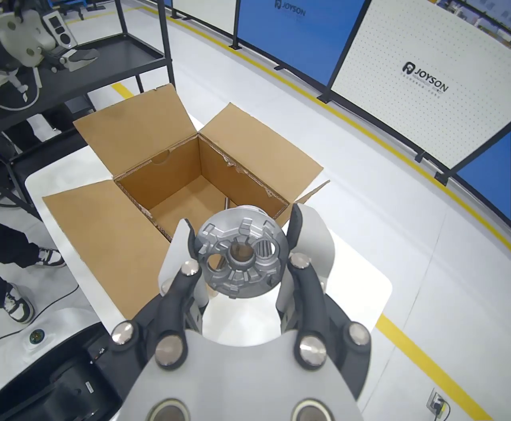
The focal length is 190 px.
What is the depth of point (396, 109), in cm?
164.4
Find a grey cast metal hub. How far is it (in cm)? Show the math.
Position in the image: (250, 243)
Endpoints: (231, 208), (254, 296)
Apparent size = √((254 - 231)² + (296 - 208)²) = 91 px
Actual size ≈ 5.1 cm
Distance = focal length · actual size / apparent size = 190 · 5.1 / 91 = 10.6 cm
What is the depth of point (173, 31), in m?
2.479
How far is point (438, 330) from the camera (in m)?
1.092
